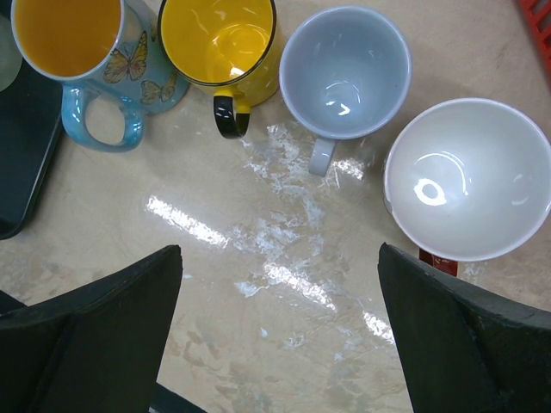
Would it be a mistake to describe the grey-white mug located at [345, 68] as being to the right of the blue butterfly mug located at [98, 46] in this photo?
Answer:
no
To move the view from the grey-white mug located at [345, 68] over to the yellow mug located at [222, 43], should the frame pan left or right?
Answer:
left
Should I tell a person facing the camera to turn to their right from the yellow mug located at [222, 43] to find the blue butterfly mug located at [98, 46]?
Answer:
yes
